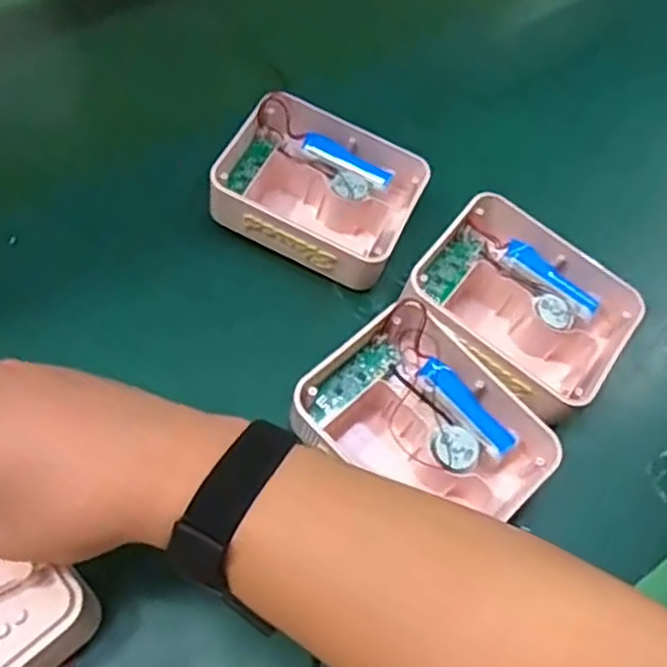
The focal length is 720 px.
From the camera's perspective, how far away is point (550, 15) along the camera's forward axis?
2.149ft

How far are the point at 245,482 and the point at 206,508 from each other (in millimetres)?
17

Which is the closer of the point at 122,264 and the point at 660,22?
the point at 660,22

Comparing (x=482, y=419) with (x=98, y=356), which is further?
(x=98, y=356)

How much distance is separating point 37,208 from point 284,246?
0.293m

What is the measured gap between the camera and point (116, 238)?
731mm

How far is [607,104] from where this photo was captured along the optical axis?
0.628 metres

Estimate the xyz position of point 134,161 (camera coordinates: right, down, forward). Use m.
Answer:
(-0.197, -0.170, 0.713)

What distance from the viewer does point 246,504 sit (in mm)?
275

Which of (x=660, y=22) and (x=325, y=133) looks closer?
(x=325, y=133)

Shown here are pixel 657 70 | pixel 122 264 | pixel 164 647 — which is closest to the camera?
pixel 164 647

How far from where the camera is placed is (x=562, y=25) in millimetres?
652

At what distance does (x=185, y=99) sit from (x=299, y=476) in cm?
53.7

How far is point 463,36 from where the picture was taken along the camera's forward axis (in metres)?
0.643

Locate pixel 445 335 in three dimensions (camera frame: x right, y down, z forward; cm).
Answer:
(6.4, 0.1, 41.5)

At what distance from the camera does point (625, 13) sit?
0.658 meters

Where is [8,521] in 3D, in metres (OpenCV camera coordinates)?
(-0.133, 0.077, 0.296)

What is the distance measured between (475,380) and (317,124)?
213 millimetres

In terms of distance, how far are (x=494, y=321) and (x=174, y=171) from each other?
0.415m

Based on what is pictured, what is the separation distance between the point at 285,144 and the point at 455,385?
0.208 meters

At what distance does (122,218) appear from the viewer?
73.0 centimetres

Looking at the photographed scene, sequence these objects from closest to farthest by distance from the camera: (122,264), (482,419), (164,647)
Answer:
1. (164,647)
2. (482,419)
3. (122,264)

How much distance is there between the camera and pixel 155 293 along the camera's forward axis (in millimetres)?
778
